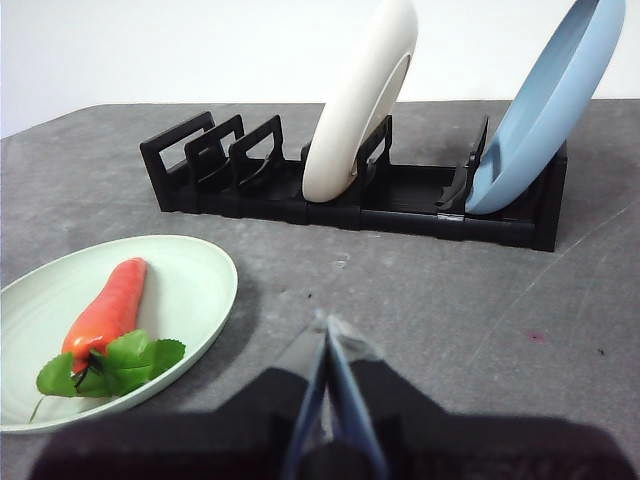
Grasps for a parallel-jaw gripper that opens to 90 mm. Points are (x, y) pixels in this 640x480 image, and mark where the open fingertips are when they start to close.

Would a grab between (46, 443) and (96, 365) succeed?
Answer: Yes

